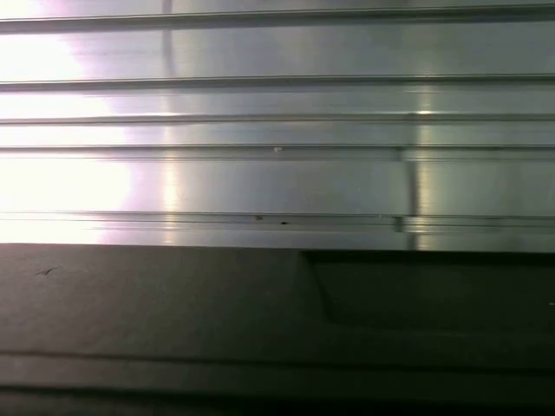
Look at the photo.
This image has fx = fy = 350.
lens-to-pixel column 25, row 65 distance ... 0.208m.
Euclidean distance pixel column 25, row 65 to pixel column 279, row 55 ... 0.155m.
sensor-to-pixel column 1, row 95 distance ... 0.209m.
distance from camera to pixel column 279, row 55 ... 0.201m.
pixel column 270, row 135 depth (from camera) ... 0.207m.
pixel column 419, row 197 camera range ... 0.218m.
camera depth of pixel column 432, row 193 ... 0.217m.
